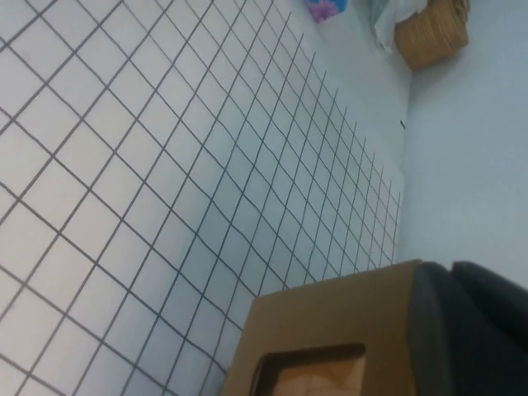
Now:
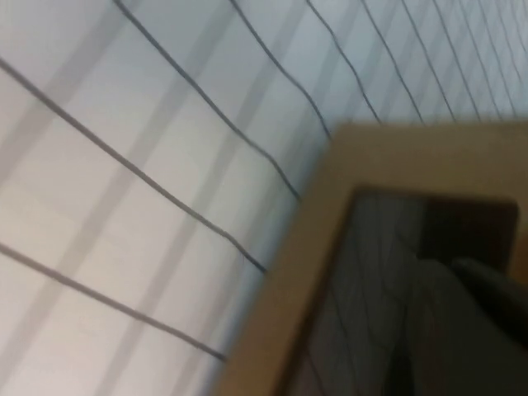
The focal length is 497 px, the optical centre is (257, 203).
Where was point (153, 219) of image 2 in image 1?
out of view
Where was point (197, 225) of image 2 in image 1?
out of view
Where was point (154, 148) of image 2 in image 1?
out of view
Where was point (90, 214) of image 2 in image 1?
out of view
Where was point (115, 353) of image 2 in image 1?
out of view
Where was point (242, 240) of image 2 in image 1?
out of view
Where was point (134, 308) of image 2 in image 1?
out of view
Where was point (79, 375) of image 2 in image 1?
out of view
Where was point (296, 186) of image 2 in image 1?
out of view
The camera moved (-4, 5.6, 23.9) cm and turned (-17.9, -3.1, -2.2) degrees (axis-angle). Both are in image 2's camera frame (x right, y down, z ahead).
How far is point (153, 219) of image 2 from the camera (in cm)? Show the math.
In image 1: out of view, so can't triangulate
Depth ≈ 21.6 cm
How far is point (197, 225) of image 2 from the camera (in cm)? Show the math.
In image 1: out of view, so can't triangulate
Depth ≈ 23.6 cm
